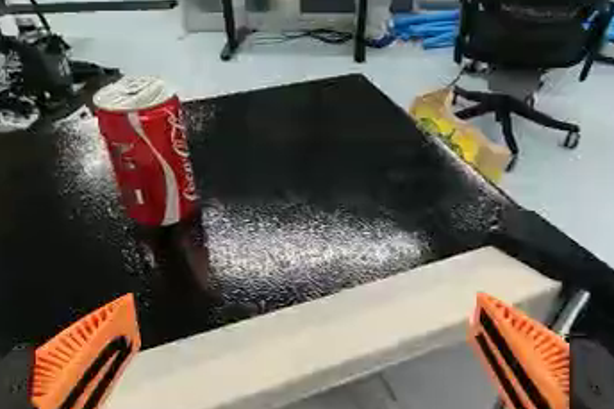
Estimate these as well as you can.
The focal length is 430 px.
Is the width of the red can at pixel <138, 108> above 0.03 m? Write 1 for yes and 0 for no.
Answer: 1
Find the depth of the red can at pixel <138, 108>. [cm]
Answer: Roughly 28 cm from the viewpoint.
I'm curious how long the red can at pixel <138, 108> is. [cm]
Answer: Looks like 11 cm.
